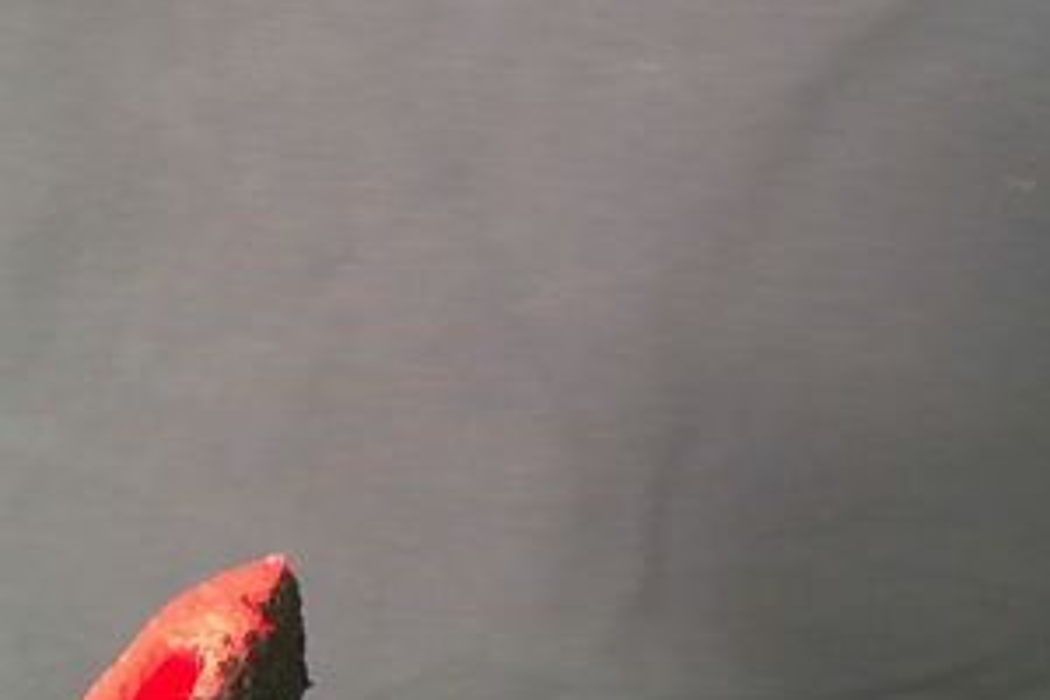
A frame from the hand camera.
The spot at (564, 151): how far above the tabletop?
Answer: 0.0 cm
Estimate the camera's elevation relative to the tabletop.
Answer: 18.2 cm
